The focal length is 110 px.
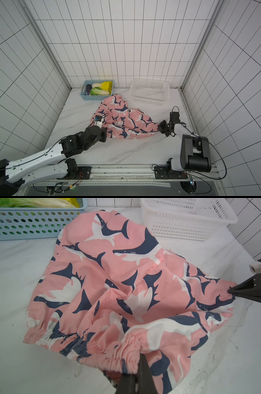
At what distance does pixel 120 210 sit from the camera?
432 mm

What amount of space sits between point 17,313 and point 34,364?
0.112m

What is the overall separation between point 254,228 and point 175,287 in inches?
22.76

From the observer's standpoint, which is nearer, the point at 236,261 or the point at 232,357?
the point at 232,357

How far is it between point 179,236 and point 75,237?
36.8 cm

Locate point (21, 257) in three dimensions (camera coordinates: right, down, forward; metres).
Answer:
(-0.290, -0.097, 0.291)

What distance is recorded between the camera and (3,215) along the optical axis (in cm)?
25.4

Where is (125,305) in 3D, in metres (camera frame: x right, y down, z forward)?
(-0.009, 0.018, 0.218)

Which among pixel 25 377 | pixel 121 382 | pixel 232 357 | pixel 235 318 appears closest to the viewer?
pixel 121 382

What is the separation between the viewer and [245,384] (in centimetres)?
25.9

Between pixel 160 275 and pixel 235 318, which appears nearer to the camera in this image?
pixel 160 275

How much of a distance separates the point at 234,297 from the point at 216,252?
21.9 centimetres

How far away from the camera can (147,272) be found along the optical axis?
0.712 feet

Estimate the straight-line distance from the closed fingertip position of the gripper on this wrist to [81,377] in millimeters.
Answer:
182

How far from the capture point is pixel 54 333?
0.197 m

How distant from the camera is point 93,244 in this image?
246 mm

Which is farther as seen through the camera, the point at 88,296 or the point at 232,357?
the point at 232,357

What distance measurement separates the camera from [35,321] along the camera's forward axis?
0.687 ft

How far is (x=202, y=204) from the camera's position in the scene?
492 mm

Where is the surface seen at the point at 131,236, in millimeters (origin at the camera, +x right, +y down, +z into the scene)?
(4, -119, 234)

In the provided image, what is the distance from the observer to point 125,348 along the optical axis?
0.079 m

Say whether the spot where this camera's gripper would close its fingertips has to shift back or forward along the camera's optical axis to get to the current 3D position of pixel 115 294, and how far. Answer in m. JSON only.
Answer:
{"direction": "forward", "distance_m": 0.119}

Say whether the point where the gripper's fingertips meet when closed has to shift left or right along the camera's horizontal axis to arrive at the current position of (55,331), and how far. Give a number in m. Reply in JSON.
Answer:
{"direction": "left", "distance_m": 0.137}

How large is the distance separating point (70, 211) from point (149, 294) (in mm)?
290

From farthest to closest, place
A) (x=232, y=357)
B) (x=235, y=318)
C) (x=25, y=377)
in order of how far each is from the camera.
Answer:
(x=235, y=318)
(x=232, y=357)
(x=25, y=377)

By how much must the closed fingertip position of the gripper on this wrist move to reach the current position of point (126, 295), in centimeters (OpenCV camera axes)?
(-0.8, -5.2, 11.7)

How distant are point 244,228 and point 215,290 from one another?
445 mm
